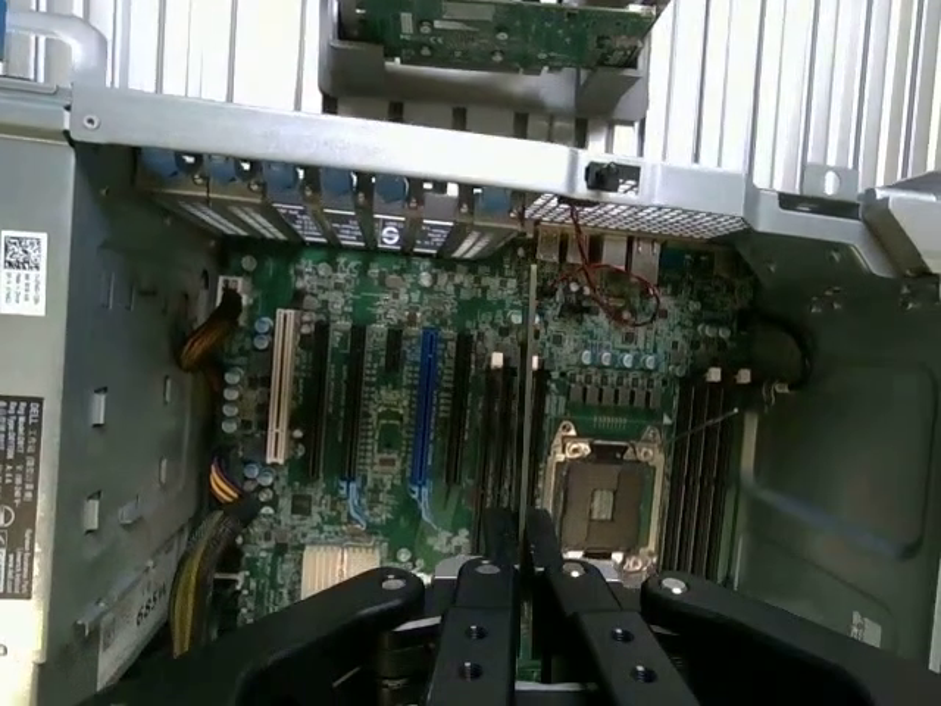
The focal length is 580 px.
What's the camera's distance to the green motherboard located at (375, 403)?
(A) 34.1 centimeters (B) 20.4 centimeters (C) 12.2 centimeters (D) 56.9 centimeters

A

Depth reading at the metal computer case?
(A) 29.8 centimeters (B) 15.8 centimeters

A

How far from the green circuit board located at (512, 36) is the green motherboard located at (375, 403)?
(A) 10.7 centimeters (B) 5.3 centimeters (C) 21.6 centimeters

C

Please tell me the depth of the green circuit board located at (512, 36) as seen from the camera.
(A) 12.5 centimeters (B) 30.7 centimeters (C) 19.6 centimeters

B

